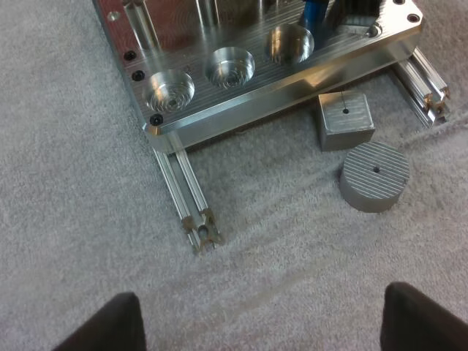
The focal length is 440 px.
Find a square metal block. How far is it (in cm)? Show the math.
Pixel: (346, 124)
Edge pixels: (319, 123), (371, 117)
Size in pixels = sqrt((371 - 319)**2 + (123 - 117)**2) = 52 px
Physical size ~ 4.1 cm
Distance = focal length * physical size / size in pixels = 440 * 4.1 / 52 = 34.7 cm
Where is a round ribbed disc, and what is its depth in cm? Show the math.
Pixel: (376, 170)
Edge pixels: (357, 208), (388, 146)
Size in pixels = sqrt((388 - 357)**2 + (208 - 146)**2) = 69 px
Physical size ~ 5.4 cm
Distance = focal length * physical size / size in pixels = 440 * 5.4 / 69 = 34.4 cm
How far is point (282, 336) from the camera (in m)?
0.322
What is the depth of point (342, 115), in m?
0.363
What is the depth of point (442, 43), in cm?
42.2
